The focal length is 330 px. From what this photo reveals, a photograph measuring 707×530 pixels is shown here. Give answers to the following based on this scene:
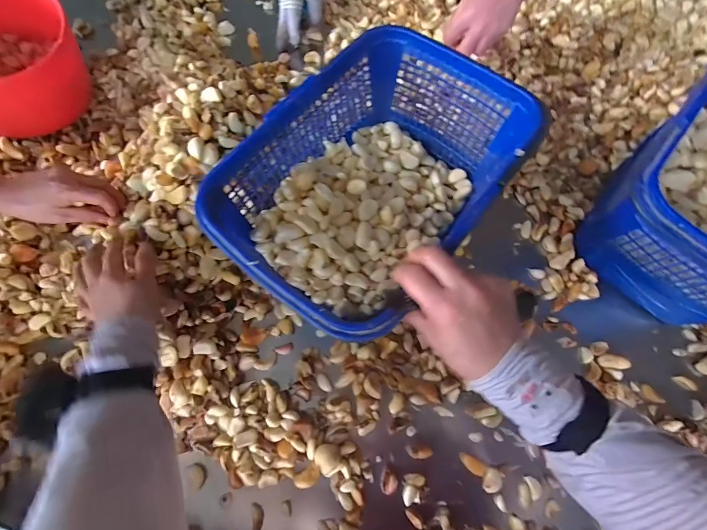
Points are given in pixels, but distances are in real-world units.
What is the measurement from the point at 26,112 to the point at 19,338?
1.032 feet

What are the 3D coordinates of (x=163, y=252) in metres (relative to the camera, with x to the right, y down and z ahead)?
(-0.247, -0.016, 0.431)

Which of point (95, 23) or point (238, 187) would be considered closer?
point (238, 187)

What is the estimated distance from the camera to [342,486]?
15.44 inches

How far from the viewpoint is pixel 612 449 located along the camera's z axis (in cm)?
24.7

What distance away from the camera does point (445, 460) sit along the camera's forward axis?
418mm

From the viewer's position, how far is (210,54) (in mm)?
562

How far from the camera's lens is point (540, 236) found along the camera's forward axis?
0.503 metres

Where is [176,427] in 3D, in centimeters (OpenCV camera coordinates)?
(-22.0, 20.2, 41.2)

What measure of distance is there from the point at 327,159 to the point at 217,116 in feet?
0.538

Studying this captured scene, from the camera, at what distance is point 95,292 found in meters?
0.372

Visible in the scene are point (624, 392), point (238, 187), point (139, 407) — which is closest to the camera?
point (139, 407)

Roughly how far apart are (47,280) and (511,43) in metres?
0.829

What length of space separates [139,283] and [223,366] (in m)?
0.145

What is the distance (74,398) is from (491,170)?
514 mm

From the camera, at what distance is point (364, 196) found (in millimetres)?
426

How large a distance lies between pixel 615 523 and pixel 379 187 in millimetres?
393

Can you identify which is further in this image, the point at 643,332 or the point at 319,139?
the point at 643,332

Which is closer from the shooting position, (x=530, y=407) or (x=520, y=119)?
(x=530, y=407)

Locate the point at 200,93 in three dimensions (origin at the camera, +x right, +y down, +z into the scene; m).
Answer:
(-0.212, -0.239, 0.461)

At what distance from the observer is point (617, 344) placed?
20.74 inches

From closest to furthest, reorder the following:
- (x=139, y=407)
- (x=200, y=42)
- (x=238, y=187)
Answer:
(x=139, y=407) → (x=238, y=187) → (x=200, y=42)

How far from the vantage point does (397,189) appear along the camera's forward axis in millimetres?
448
